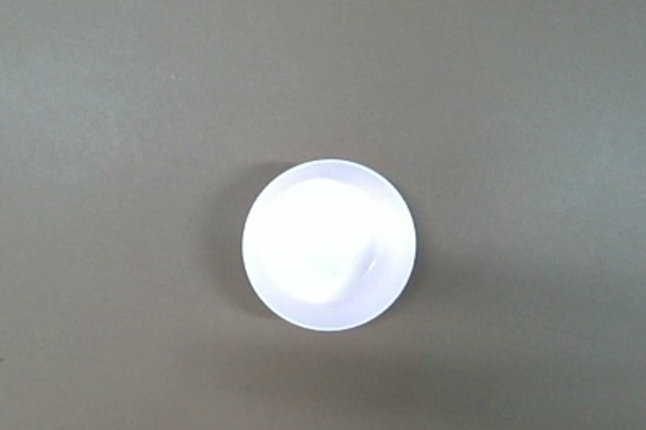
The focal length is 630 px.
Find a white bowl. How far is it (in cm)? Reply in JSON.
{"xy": [328, 229], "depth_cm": 46.6}
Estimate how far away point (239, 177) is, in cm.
47.6
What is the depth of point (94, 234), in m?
0.483
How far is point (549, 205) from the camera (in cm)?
47.0
